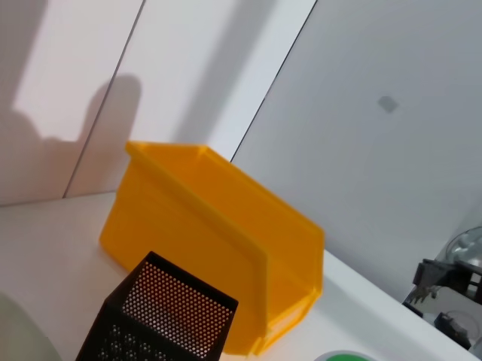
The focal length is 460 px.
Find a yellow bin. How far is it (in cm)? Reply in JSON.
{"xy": [188, 207], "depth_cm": 41.5}
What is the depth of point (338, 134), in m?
0.809
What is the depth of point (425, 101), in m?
0.742
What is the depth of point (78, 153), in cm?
52.5
